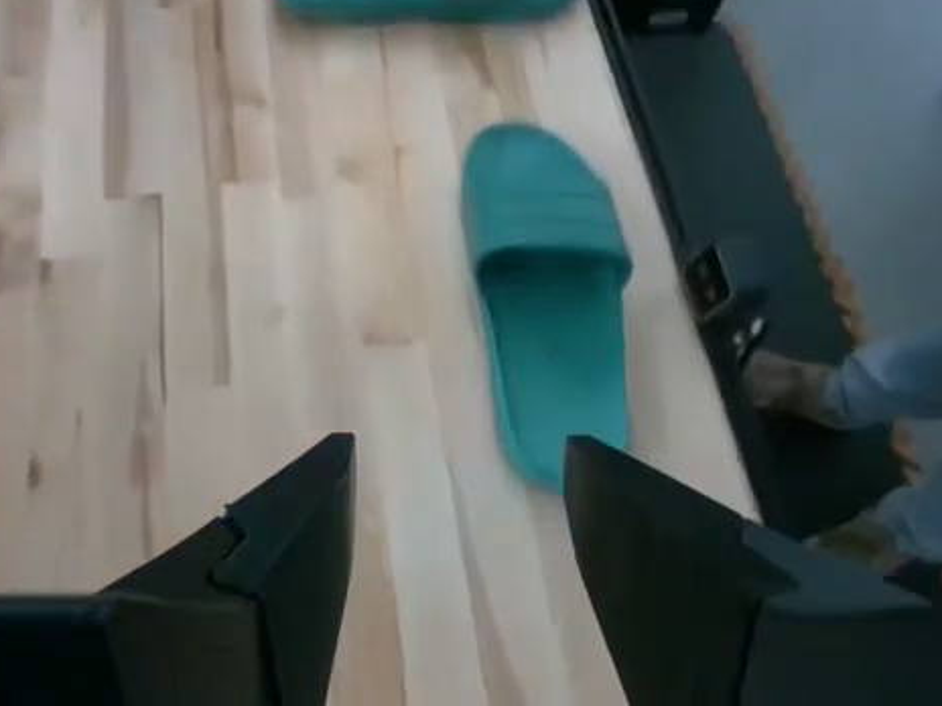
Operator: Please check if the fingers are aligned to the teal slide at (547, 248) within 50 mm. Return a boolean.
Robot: false
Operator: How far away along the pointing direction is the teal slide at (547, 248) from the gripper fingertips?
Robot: Estimated 30.1 cm.
